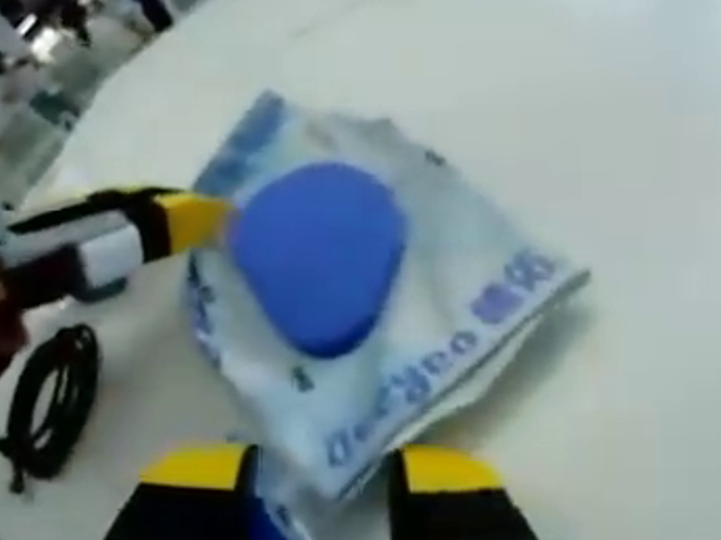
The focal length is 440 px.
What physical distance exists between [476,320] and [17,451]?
285mm

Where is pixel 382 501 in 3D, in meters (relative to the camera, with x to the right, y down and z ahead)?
(0.008, 0.071, 0.123)

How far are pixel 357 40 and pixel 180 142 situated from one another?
180 millimetres

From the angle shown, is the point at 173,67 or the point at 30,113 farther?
the point at 30,113

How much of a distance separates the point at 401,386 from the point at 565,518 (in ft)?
0.203

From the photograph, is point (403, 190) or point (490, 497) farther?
point (403, 190)

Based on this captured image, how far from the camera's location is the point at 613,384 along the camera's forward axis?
4.35 inches

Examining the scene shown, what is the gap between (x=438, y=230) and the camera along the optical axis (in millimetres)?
154

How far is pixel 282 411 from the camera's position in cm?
14.5

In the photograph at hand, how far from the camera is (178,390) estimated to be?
190 mm

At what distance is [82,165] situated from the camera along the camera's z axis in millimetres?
533

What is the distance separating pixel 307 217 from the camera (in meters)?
0.193

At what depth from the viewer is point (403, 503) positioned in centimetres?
8.6

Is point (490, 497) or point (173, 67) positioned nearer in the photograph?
point (490, 497)

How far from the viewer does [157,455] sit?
173mm

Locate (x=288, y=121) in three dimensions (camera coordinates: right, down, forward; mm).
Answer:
(-41, -86, 243)

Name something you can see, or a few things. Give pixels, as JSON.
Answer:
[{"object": "coiled black cable", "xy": [53, 399]}]

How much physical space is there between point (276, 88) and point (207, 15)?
538mm
